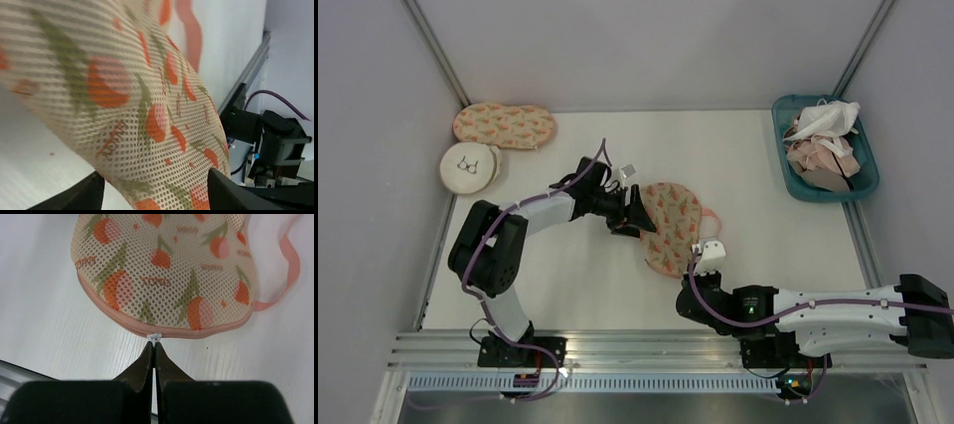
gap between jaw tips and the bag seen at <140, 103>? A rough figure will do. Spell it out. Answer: Four centimetres.
